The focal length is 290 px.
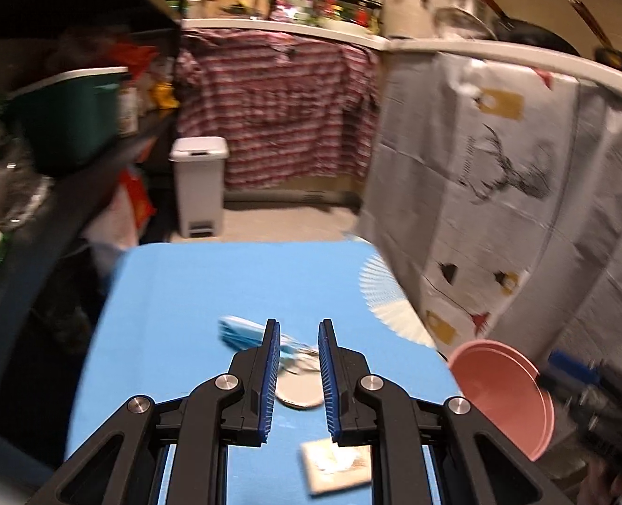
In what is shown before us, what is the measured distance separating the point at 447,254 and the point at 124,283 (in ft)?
2.411

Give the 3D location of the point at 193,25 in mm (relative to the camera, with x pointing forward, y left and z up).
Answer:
(756, 426, 849)

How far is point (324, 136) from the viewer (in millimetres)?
1147

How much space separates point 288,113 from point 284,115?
0.017 metres

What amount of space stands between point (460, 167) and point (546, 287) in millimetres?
351

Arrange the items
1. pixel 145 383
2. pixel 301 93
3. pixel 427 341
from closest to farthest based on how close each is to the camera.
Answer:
pixel 145 383, pixel 427 341, pixel 301 93

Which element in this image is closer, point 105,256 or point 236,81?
point 105,256

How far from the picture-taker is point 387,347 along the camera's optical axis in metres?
0.370

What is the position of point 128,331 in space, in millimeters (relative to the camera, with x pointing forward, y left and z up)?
(314, 239, -104)

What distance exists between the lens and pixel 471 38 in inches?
27.91

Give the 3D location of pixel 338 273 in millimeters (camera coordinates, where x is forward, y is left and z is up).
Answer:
(491, -47, -35)

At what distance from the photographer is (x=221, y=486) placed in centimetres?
4.1

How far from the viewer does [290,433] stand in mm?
255

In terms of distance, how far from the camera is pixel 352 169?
1.252 metres

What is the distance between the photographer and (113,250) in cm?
50.3

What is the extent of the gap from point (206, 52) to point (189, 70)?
99 mm

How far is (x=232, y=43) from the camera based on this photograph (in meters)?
0.836

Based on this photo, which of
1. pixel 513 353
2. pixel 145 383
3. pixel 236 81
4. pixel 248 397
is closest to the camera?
pixel 248 397

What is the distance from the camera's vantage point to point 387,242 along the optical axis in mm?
1064

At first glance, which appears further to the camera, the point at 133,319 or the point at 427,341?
the point at 427,341

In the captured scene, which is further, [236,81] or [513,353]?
[236,81]

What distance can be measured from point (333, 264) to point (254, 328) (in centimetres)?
22.7

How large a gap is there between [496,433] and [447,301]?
76.1 centimetres
